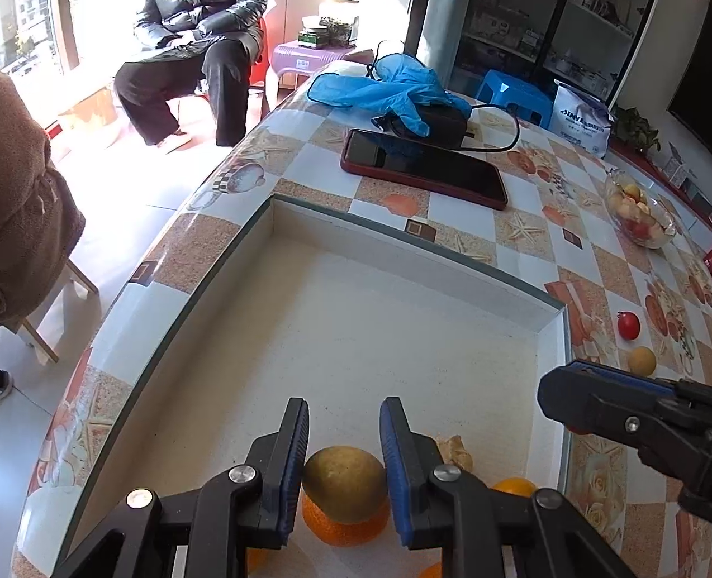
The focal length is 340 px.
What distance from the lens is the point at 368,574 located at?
11.8 cm

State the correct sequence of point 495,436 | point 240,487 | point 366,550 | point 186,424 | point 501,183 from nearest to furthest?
point 240,487 < point 366,550 < point 186,424 < point 495,436 < point 501,183

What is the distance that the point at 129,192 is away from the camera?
1042 mm

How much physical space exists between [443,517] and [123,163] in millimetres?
1588

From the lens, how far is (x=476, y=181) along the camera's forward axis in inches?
12.25

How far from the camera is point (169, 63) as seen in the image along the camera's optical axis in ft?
2.814

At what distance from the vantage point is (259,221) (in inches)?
8.07

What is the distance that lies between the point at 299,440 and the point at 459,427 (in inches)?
4.40

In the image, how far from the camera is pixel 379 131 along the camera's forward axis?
35.7 centimetres

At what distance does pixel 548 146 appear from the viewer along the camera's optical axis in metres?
0.446

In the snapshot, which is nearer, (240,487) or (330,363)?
(240,487)

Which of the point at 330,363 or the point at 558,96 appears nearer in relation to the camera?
the point at 330,363

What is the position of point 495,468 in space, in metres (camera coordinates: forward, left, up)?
(0.160, -0.079, -0.097)

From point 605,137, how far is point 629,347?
5.397 feet

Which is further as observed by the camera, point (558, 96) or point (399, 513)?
point (558, 96)

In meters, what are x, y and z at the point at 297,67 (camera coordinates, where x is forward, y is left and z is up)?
(0.913, 0.174, 0.705)

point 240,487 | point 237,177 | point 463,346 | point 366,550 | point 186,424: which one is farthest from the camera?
point 237,177

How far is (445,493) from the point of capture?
0.224 ft

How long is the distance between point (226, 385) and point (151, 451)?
0.179 feet

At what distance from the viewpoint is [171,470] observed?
13.2cm

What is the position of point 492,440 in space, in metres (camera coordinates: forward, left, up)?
(0.170, -0.078, -0.083)

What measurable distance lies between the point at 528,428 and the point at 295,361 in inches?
5.71

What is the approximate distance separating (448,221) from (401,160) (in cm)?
7.9
